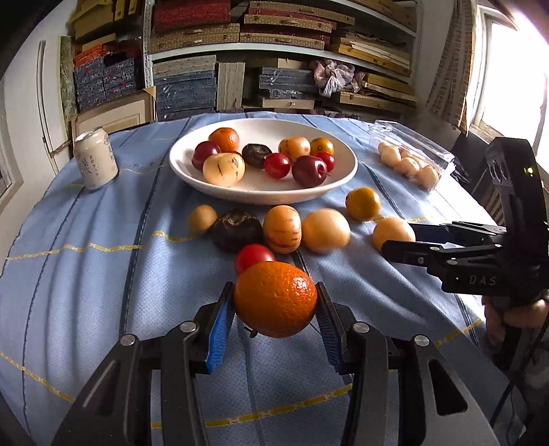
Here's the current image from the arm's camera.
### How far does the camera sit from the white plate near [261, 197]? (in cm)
18 cm

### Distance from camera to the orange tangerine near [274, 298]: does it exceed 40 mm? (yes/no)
yes

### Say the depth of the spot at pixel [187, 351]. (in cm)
6 cm

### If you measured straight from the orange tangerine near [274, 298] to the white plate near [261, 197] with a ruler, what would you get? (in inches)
4 in

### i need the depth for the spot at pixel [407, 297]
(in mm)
154 mm

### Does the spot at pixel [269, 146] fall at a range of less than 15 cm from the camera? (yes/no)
no

